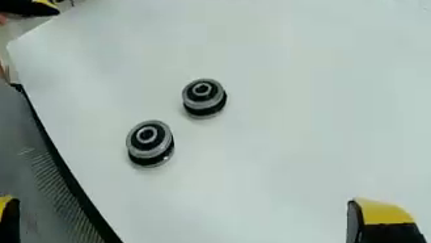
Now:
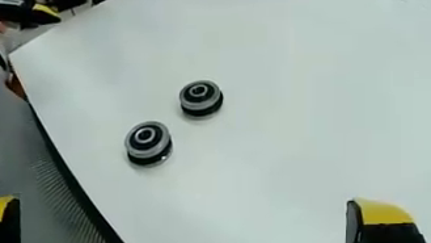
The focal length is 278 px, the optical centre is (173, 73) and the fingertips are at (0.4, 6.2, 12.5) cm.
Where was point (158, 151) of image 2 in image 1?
[160, 152]
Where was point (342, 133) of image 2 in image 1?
[348, 135]
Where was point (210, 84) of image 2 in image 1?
[213, 83]
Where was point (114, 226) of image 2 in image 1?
[114, 228]
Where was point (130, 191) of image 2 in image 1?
[131, 191]
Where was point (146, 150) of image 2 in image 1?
[147, 150]
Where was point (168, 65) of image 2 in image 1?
[169, 60]
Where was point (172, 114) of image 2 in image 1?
[174, 113]
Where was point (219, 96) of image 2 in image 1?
[223, 95]
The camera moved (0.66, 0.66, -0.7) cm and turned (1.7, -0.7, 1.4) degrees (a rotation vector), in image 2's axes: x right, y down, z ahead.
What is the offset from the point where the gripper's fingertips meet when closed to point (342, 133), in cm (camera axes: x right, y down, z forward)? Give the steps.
Same point in image 1: (348, 135)
Lens distortion: too large to triangulate
Depth by eye: about 21.2 cm
Right of the camera: about 15.1 cm
Down from the camera: about 5.3 cm
Offset = (right, down, depth) - fingertips = (15.1, 5.3, 21.2) - (0.4, 6.2, 12.5) = (14.7, -0.9, 8.7) cm
Is that point where the fingertips would close? no
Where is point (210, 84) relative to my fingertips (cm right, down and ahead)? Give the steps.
Same point in image 1: (213, 83)
Lens distortion: small
Corrected for the turn = (213, 83) rotated by (-1.7, 0.7, -1.4) degrees = (217, 90)
Parallax in x = 217 - 210 = 7 px, too small to triangulate
Depth by eye: about 28.9 cm
Right of the camera = (x - centre x) * depth / focal length = (210 - 173) * 28.9 / 278 = 3.8 cm
Down from the camera = (y - centre y) * depth / focal length = (84 - 73) * 28.9 / 278 = 1.1 cm
Offset = (right, down, depth) - fingertips = (3.8, 1.1, 28.9) - (0.4, 6.2, 12.5) = (3.4, -5.1, 16.4) cm
Is that point where the fingertips would close? no
